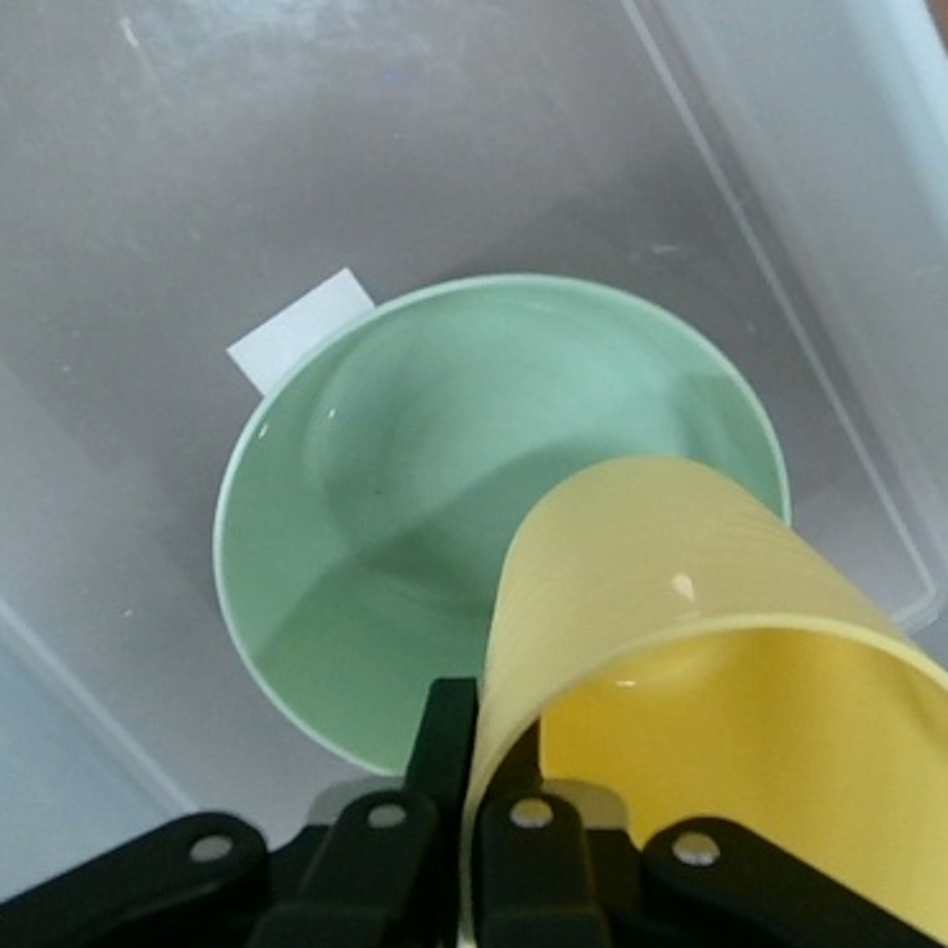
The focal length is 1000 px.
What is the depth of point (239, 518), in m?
0.21
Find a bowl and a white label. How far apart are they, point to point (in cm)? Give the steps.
Bowl: at (459, 480), depth: about 24.4 cm
White label: at (301, 339), depth: about 23.3 cm
Difference in the image plane: about 5.0 cm
Depth difference = 24.4 - 23.3 = 1.1 cm
Distance = sqrt(difference in the image plane^2 + depth difference^2) = sqrt(5.0^2 + 1.1^2) = 5.1 cm
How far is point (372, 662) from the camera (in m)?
0.23
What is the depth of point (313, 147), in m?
0.22
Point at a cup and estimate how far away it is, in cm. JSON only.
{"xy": [744, 685], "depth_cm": 21.9}
